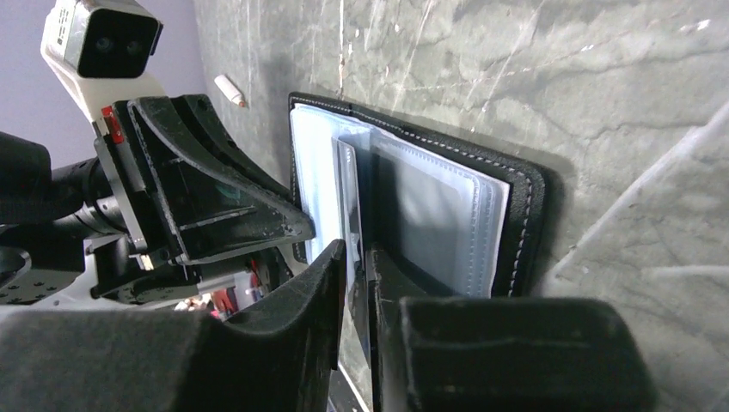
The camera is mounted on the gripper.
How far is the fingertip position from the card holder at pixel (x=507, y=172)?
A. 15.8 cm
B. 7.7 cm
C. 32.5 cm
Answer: B
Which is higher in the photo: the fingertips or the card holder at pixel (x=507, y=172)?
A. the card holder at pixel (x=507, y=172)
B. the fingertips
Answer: A
